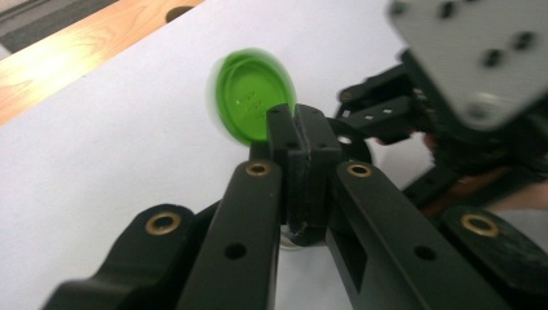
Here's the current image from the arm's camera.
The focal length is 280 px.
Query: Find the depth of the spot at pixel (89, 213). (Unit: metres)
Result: 0.197 metres.
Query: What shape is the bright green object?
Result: It is round, like a disc or a shallow lid.
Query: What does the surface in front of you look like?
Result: It is a plain white surface, with a strip of light wood along its far edge.
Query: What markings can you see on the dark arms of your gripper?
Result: They have brass-coloured rings around holes.
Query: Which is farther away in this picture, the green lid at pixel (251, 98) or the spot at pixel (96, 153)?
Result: The farther one is the spot at pixel (96, 153).
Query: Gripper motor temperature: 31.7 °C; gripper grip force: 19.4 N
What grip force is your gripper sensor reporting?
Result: My gripper sensor is reporting a grip force of 19.4 N.
